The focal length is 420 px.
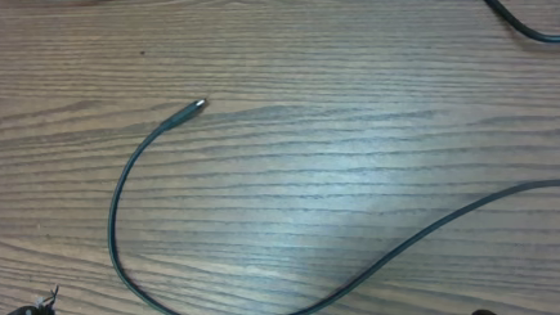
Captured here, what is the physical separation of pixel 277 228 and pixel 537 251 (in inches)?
6.66

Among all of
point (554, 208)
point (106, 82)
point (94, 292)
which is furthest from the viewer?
point (106, 82)

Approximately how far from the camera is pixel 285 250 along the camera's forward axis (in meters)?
0.30

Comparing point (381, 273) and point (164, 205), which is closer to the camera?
point (381, 273)

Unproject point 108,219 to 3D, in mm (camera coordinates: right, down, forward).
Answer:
(-135, 49, 322)

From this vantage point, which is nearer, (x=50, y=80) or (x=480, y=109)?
(x=480, y=109)

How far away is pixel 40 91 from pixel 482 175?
351 mm

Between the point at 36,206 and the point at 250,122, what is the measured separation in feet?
0.63

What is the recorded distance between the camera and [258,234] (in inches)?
11.83

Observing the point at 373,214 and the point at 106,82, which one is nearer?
the point at 373,214

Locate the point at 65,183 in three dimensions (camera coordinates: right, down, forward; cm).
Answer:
(-17.6, 2.1, 33.2)

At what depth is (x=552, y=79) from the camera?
28.4 centimetres

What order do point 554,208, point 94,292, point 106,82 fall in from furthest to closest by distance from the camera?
point 106,82, point 94,292, point 554,208

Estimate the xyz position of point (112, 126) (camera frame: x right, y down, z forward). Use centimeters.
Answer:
(-13.5, -2.5, 33.2)

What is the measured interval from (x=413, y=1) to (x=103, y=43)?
245mm

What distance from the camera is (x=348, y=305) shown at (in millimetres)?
283

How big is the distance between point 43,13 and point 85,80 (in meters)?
0.08

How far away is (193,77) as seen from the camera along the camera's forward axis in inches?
12.86

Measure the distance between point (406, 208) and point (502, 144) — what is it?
0.248 ft

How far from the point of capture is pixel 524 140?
11.05 inches

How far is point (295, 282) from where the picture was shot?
291mm

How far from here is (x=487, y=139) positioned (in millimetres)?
285

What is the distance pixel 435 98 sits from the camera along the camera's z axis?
0.965ft
